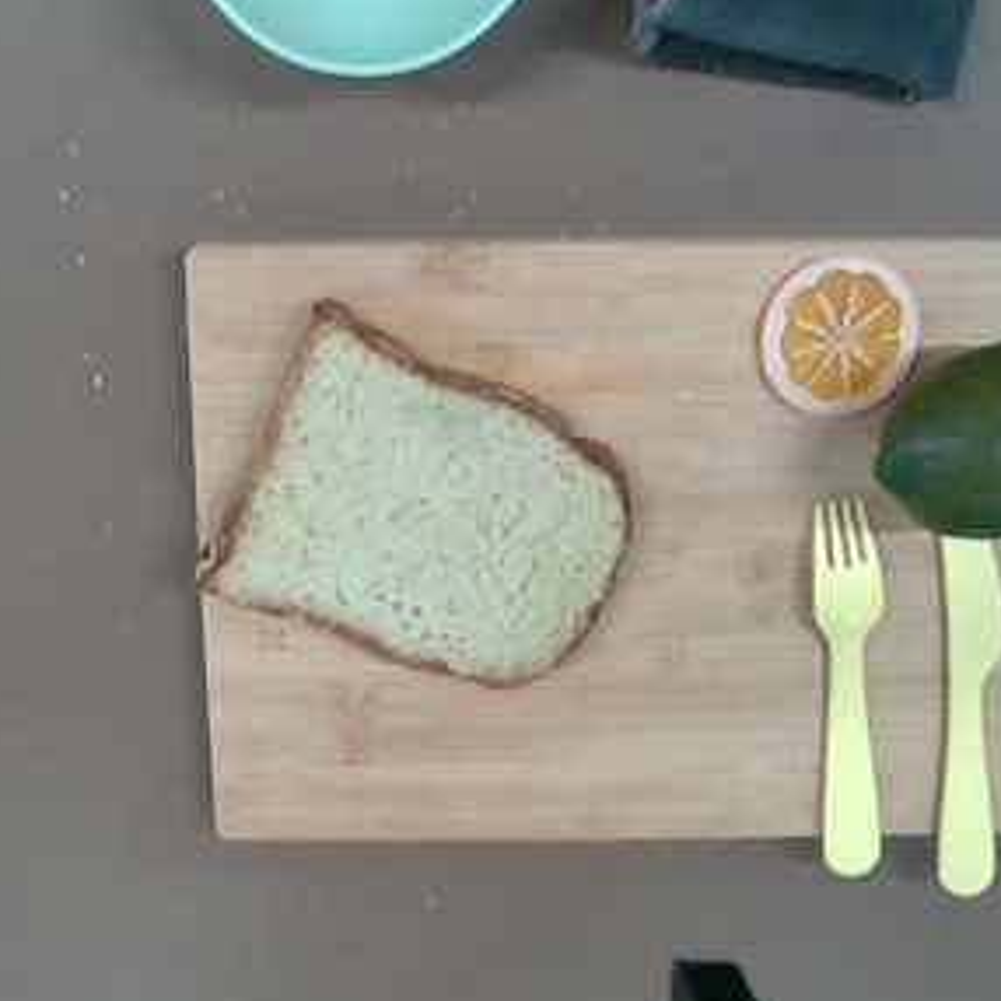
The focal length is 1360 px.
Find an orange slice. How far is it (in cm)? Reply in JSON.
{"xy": [841, 327], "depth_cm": 48.4}
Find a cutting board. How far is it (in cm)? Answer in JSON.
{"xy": [680, 729], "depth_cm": 53.8}
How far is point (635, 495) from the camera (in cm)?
51.0
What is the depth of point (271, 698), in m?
0.537
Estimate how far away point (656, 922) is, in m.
0.575
